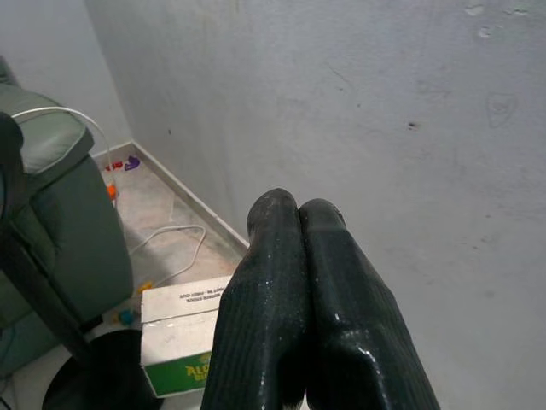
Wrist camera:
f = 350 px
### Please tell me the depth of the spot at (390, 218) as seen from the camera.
55.5 cm

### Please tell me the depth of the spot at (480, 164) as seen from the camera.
40.5 cm

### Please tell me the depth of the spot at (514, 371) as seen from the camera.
50.0 cm

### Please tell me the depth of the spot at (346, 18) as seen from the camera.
45.9 cm

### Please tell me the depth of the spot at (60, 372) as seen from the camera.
85.7 cm

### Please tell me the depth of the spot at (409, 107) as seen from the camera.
44.4 cm

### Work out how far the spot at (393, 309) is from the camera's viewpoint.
6.2 cm

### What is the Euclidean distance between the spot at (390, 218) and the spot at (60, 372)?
87.4 cm

